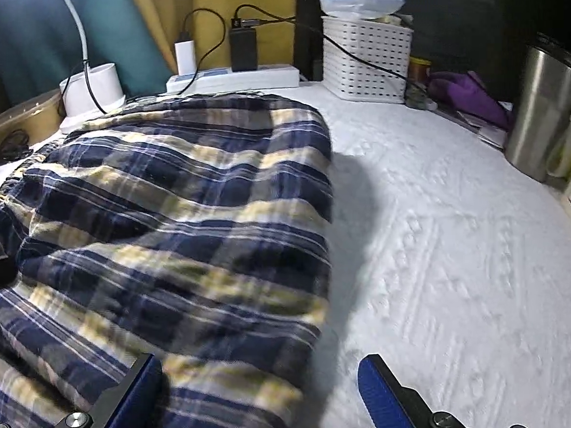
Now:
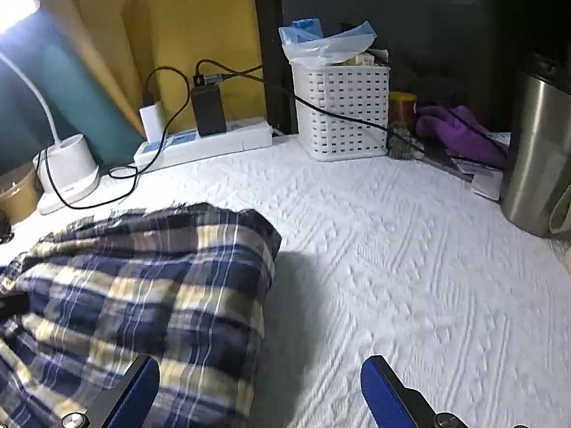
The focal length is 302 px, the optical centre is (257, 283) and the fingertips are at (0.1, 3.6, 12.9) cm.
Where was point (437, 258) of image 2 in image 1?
[457, 174]
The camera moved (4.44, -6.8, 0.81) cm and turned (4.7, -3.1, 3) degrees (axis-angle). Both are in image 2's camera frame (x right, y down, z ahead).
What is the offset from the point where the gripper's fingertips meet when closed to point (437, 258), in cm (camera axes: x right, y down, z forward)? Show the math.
Match in image 1: (457, 174)
Lens distortion: too large to triangulate
Depth by eye ≈ 19.5 cm
Right of the camera ≈ 13.4 cm
Down from the camera ≈ -1.9 cm
Offset = (right, down, depth) - fingertips = (13.4, -1.9, 19.5) - (0.1, 3.6, 12.9) = (13.3, -5.5, 6.6) cm
Between the fingers? no
